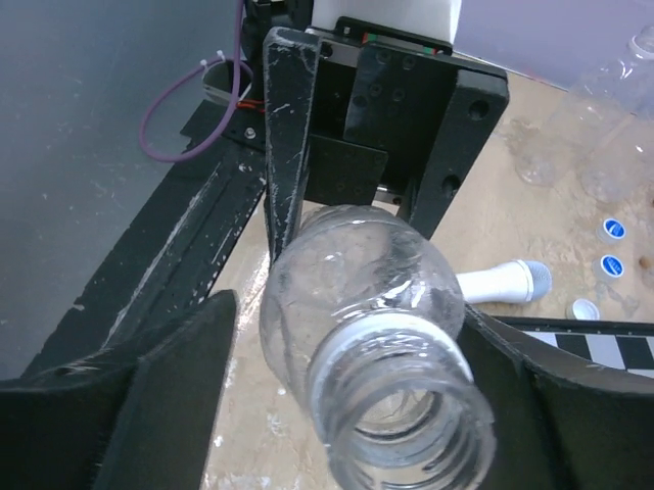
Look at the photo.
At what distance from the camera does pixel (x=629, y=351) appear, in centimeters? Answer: approximately 42 cm
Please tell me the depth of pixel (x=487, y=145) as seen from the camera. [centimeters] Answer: approximately 56 cm
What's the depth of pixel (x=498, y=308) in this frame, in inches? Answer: approximately 17 in
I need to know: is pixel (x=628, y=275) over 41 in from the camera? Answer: no
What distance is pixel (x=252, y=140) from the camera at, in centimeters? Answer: approximately 50 cm
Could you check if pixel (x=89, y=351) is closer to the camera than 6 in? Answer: no
